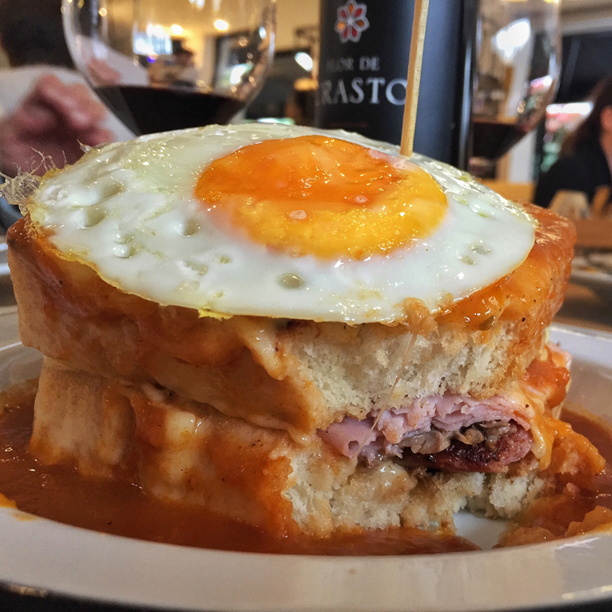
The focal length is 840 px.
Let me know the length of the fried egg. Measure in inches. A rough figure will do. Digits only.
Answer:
4
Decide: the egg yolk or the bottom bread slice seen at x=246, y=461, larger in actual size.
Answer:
bottom bread slice
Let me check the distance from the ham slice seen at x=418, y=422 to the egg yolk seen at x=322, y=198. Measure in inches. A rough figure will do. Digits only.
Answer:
2
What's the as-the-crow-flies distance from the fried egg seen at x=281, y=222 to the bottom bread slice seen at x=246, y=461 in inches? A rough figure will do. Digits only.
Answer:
2
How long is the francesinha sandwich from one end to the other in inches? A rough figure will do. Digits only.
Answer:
5
